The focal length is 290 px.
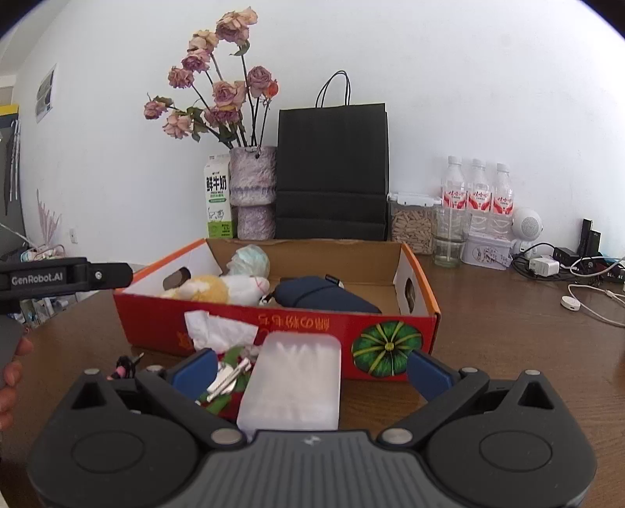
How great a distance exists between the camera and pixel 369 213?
60.3 cm

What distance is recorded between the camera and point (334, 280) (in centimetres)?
35.2

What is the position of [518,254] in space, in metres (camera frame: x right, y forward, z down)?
(0.489, 0.563, -0.066)

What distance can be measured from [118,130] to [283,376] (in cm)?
124.8

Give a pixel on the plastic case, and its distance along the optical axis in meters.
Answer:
[292, 381], 0.188 meters

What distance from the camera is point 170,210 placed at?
3.006 ft

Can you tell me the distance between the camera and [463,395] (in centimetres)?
7.0

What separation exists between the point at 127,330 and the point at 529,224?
778 mm

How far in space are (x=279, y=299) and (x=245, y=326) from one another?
0.098m

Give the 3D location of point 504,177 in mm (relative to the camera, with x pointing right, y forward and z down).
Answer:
(449, 540, -245)

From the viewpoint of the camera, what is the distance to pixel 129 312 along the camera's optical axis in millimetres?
268

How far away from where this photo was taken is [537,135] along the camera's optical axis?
1.611 feet

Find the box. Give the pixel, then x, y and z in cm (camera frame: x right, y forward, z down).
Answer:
(273, 328), at (-3.3, 23.7, 3.8)

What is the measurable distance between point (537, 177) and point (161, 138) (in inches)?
45.54

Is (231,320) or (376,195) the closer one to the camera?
(231,320)

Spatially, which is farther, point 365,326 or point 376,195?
point 376,195

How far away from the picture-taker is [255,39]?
0.616 metres

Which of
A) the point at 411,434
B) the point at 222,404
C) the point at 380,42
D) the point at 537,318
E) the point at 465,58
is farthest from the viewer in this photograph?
the point at 380,42

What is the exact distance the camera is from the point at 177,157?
0.834 m
